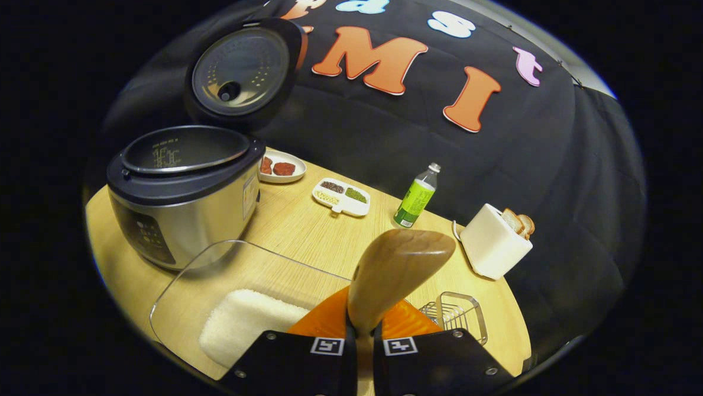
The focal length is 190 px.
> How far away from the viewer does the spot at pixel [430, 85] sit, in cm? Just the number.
49.7
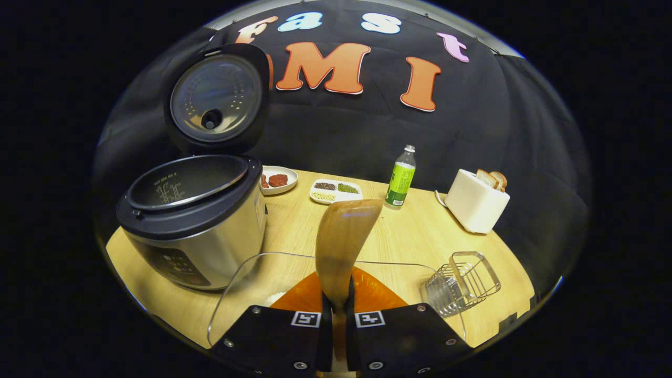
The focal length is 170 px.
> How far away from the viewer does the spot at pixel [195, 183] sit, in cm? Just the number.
22.7
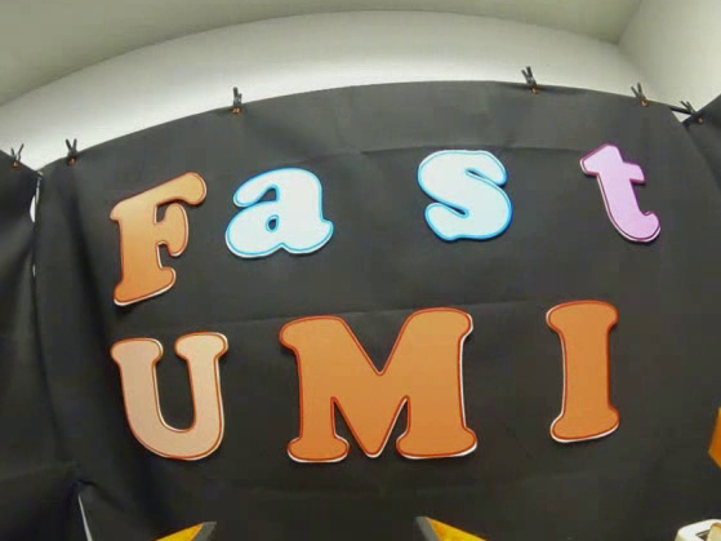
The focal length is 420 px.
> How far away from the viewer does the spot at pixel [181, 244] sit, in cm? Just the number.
90.6
